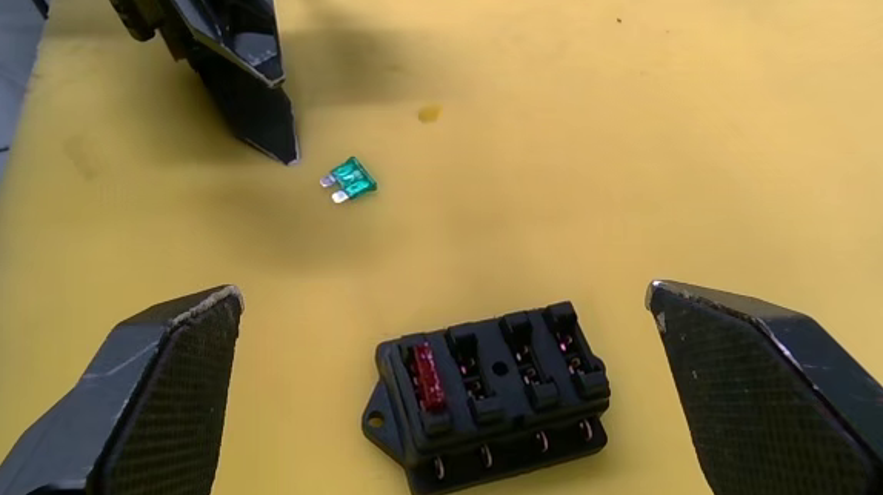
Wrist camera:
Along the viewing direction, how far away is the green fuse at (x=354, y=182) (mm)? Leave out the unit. 251
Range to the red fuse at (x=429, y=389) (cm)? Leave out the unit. 16.6
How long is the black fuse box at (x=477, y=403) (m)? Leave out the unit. 0.076
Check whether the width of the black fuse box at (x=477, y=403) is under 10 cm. Yes.
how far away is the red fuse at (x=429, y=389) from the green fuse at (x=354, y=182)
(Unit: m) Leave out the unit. 0.112
